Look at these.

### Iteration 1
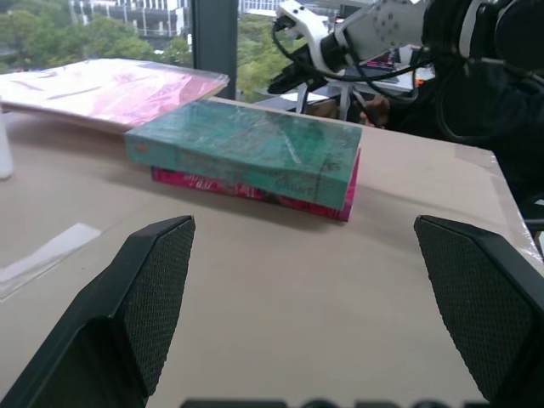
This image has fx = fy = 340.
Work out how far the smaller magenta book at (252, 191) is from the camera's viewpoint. about 0.351 meters

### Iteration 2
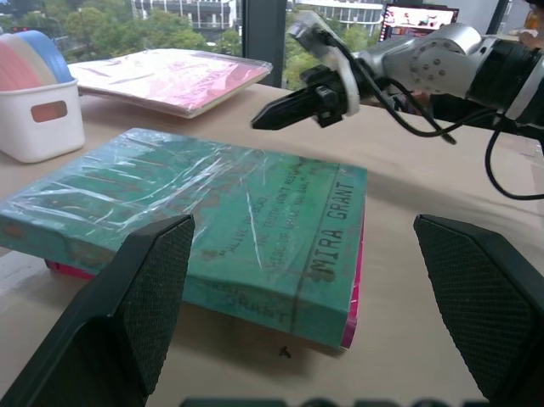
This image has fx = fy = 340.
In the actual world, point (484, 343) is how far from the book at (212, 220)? about 0.168 meters
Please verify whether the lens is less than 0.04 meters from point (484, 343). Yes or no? no
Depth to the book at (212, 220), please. about 0.215 meters
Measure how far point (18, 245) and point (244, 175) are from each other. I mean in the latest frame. about 0.157 meters
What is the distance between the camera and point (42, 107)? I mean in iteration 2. about 0.370 meters
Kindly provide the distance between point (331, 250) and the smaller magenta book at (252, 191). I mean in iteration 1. about 0.105 meters
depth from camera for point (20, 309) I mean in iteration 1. about 0.218 meters
